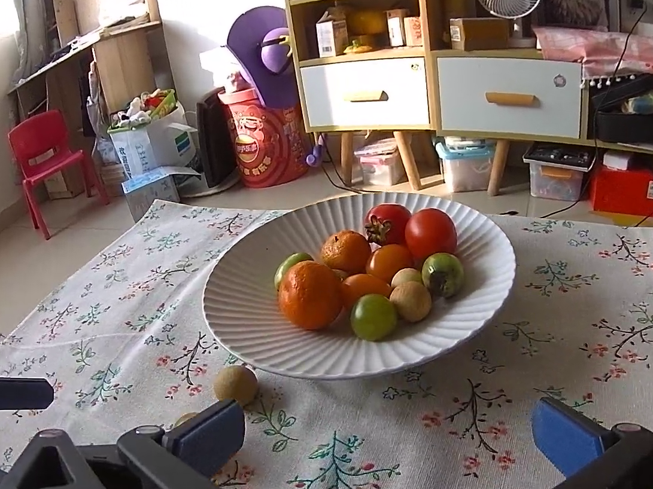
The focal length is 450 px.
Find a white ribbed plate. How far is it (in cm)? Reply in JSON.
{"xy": [248, 310], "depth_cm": 28.2}
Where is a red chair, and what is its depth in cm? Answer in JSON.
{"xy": [48, 155], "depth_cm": 149.5}
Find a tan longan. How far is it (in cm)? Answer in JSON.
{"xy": [236, 384], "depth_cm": 24.4}
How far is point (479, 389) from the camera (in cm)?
24.0
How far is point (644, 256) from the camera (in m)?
0.321
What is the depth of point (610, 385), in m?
0.229
